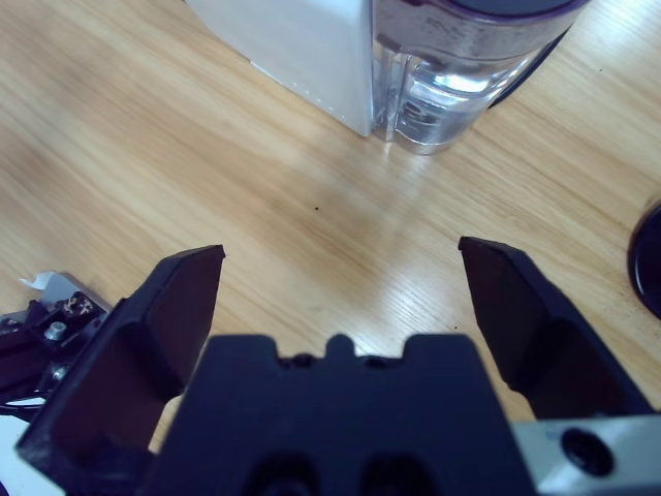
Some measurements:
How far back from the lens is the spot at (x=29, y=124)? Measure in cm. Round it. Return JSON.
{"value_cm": 30}
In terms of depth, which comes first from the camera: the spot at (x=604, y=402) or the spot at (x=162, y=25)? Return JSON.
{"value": "spot at (x=604, y=402)"}
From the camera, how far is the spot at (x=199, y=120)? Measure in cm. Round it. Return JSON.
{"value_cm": 28}
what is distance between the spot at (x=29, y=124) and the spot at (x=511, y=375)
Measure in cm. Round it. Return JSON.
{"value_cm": 46}
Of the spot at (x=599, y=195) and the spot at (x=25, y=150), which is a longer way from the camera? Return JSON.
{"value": "spot at (x=25, y=150)"}
